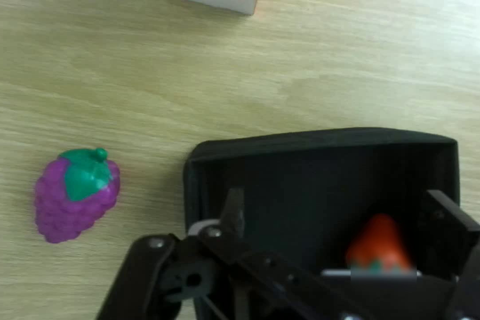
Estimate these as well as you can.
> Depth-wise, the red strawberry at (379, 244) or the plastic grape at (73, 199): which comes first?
The plastic grape.
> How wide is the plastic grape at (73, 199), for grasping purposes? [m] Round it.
0.06 m.
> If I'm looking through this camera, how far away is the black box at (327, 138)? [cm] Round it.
21 cm.
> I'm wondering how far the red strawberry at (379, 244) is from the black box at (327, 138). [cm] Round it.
9 cm.
